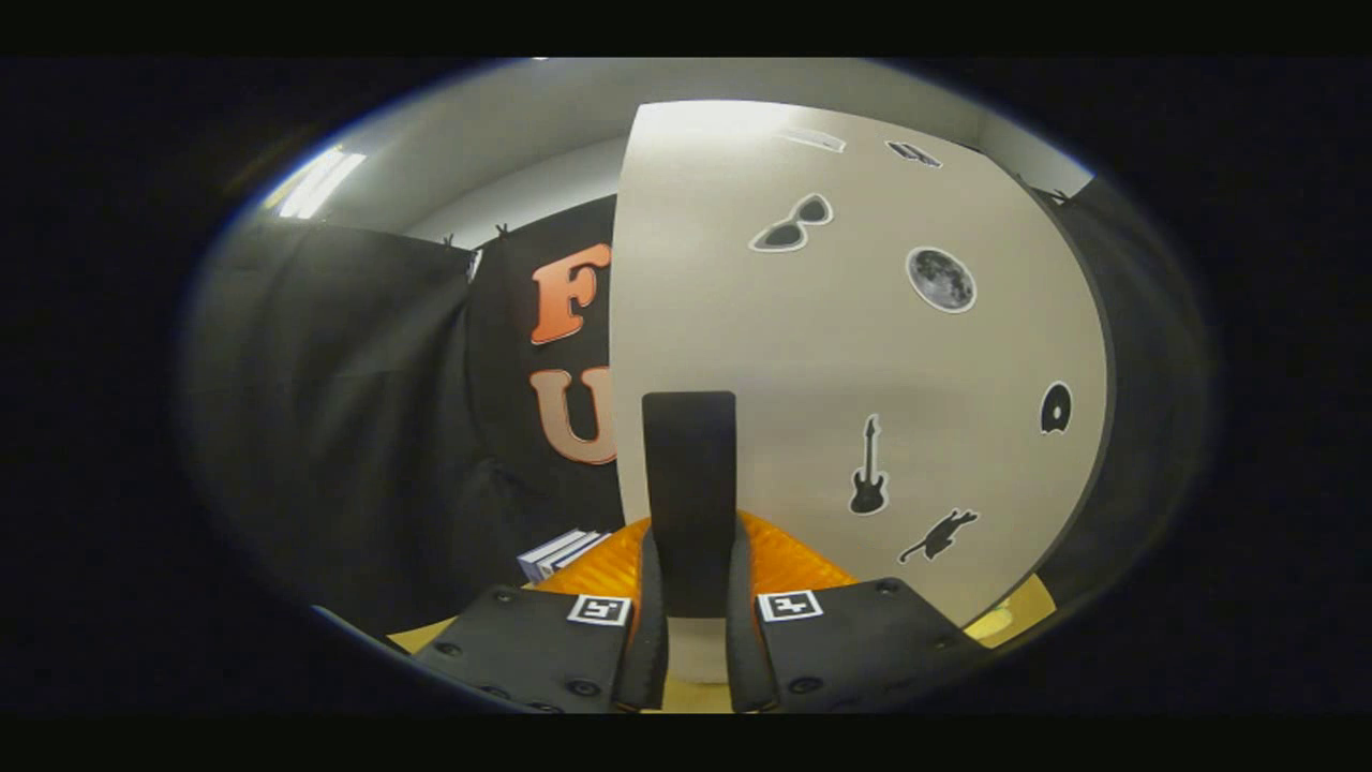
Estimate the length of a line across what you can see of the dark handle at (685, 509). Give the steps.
Physical span ≈ 3.2 cm
Opposite edges: (649, 510), (735, 508)
Span in pixels = √((735 − 649)² + (510 − 508)²) = 86 px
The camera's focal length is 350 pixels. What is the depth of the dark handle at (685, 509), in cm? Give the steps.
Distance from the camera = focal length × physical span ÷ span in pixels = 350 × 3.2 ÷ 86 = 13.0 cm
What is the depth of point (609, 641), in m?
0.06
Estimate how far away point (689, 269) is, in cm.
17.2
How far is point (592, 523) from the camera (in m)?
0.85
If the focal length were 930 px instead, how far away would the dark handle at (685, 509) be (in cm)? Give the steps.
Distance from the camera = focal length × physical span ÷ span in pixels = 930 × 3.2 ÷ 86 = 34.6 cm
